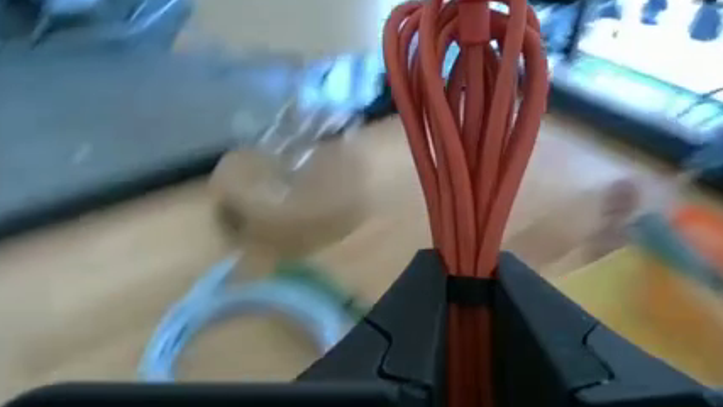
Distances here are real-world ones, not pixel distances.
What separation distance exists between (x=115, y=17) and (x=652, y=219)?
3.575 metres

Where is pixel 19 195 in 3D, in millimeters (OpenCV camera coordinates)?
(-1135, -29, 1924)

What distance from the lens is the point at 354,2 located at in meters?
0.372

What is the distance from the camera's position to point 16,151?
2.137m

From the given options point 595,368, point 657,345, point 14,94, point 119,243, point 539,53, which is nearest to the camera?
point 595,368

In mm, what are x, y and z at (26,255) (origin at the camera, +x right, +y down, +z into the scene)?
(-262, 40, 454)

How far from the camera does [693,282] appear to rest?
38.8 cm

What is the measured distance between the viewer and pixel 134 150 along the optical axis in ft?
7.275

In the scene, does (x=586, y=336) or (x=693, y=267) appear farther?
(x=693, y=267)

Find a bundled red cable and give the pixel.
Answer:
[466,90]

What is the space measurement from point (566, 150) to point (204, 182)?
43.5cm

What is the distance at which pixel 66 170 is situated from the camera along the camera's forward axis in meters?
2.071

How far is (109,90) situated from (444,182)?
282.4 cm

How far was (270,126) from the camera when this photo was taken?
0.545 m

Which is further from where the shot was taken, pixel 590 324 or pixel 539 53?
pixel 539 53

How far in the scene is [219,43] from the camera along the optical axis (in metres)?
0.386

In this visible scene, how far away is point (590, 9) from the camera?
214.3 centimetres

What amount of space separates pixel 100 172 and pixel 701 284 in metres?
2.075
